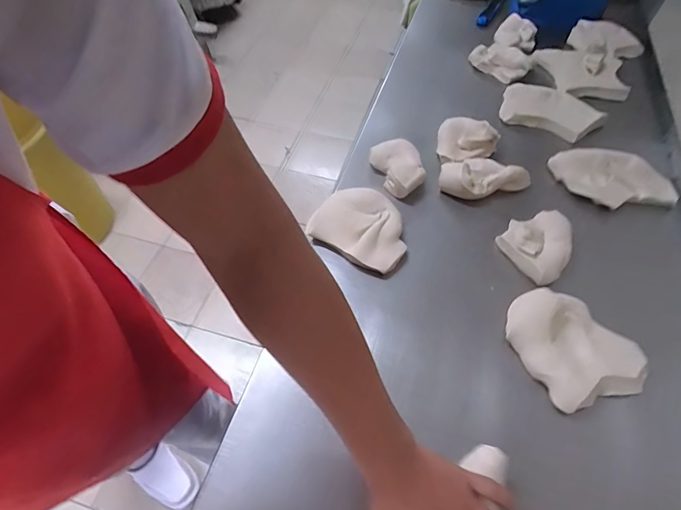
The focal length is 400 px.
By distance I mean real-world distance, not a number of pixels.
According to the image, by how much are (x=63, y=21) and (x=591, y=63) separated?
1.12 m

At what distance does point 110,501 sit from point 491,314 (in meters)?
1.18

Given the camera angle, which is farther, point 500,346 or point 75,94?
point 500,346

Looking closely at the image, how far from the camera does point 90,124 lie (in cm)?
20.6

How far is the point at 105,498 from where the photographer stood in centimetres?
111.0

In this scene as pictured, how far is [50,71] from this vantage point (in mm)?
188

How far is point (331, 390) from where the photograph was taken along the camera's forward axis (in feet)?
1.18

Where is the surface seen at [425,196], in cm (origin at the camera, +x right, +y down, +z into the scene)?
(15.7, -10.8, 73.4)

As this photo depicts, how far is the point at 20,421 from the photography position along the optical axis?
1.077ft

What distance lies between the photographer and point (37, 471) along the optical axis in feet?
1.29

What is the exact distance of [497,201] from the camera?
2.384ft

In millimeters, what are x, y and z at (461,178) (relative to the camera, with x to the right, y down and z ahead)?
(215, -135, 705)

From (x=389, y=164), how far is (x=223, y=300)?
885mm

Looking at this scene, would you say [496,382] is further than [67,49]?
Yes

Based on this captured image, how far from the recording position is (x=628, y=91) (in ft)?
2.98

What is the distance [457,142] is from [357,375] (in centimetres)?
57.0

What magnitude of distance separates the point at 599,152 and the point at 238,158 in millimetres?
729

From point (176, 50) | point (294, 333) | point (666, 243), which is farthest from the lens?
point (666, 243)

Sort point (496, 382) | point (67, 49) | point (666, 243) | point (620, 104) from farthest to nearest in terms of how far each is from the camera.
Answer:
point (620, 104)
point (666, 243)
point (496, 382)
point (67, 49)

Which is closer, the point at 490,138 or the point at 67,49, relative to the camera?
the point at 67,49

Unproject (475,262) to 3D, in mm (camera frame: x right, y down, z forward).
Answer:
(216, 11, 636)

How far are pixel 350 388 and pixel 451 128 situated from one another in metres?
0.60

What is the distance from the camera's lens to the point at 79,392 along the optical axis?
15.36 inches
